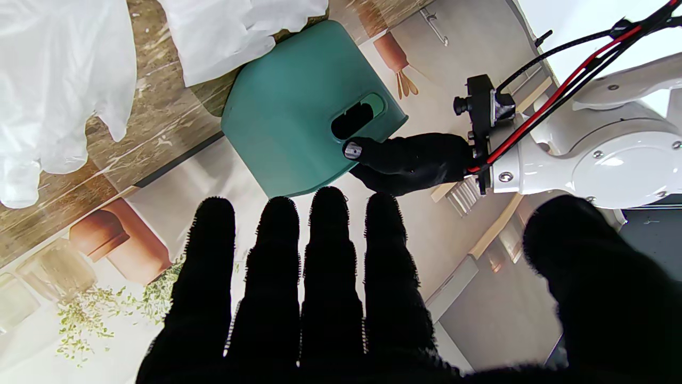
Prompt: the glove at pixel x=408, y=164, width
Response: Something like 5.7cm.

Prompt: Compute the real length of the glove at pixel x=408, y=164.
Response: I'd guess 12.2cm.

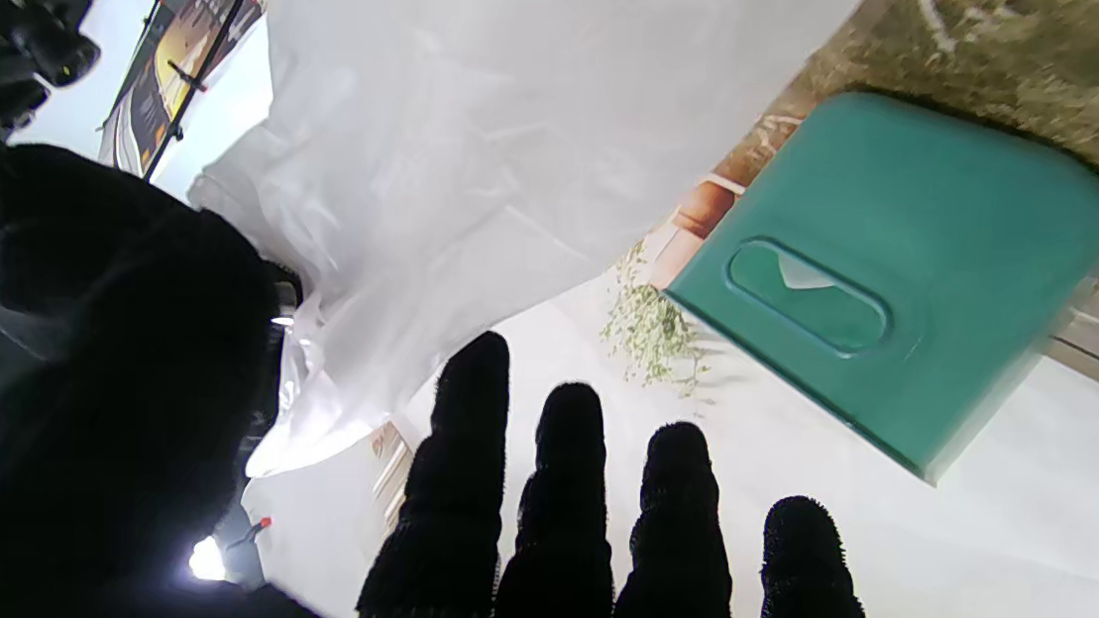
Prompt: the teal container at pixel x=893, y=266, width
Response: Something like 14.9cm.

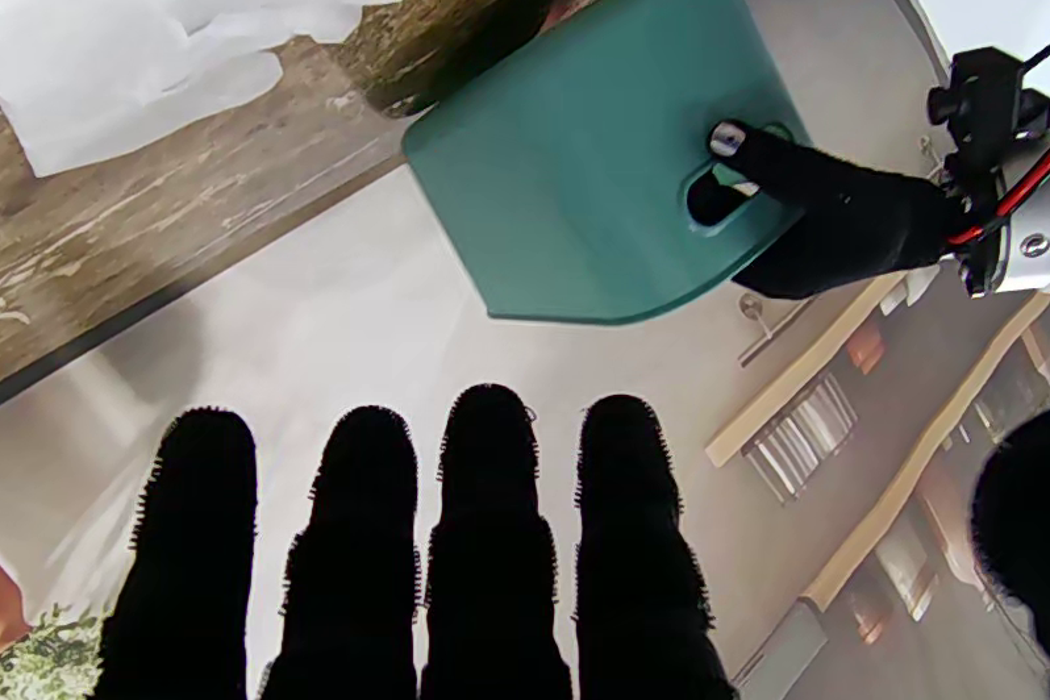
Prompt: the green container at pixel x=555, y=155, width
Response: Something like 14.4cm.

